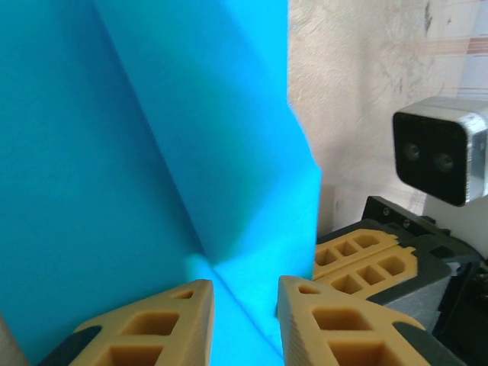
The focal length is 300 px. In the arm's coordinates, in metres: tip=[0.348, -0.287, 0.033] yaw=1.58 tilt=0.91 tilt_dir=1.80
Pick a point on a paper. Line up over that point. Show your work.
Paper: at (152, 152)
Spot straight below the gripper: (224, 279)
Offset right in the image ≈ -0.021 m
Offset up in the image ≈ 0.045 m
Image right, in the arm's axes = (cos(yaw), sin(yaw)) = (cos(1.58), sin(1.58)) = (-0.009, 1.000)
Image up, in the arm's axes = (-sin(yaw), cos(yaw)) = (-1.000, -0.009)
Move = offset right × image right + offset up × image up = -0.021 × (-0.009, 1.000) + 0.045 × (-1.000, -0.009) = (-0.045, -0.021) m
Target = tip + move = (0.348, -0.287) + (-0.045, -0.021) = (0.303, -0.308) m
Length of the move = √((-0.045)² + (-0.021)²) = 0.050 m
Already lined up (within 0.02 m)? 0.050 ≥ 0.02, so no
